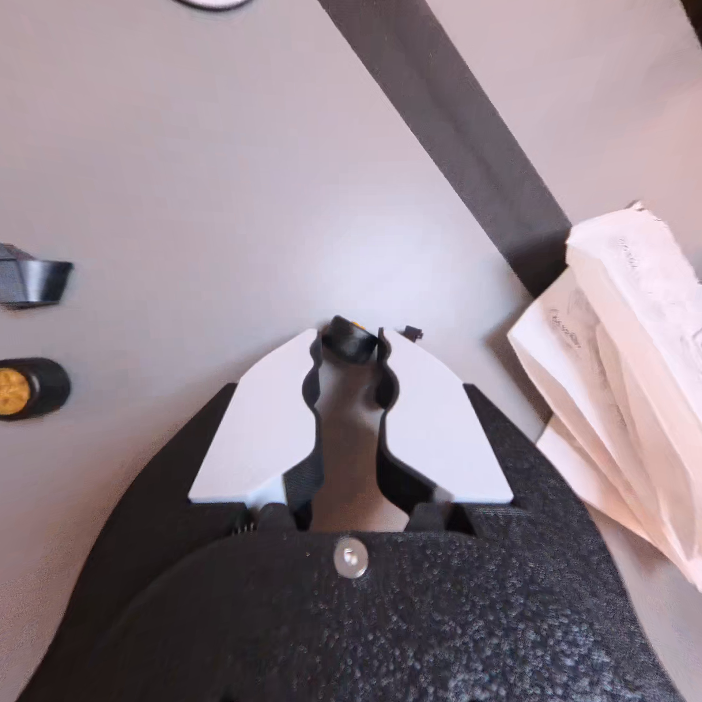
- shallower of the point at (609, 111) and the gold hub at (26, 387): The gold hub at (26, 387).
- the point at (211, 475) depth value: 67 mm.
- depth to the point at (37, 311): 125 mm.
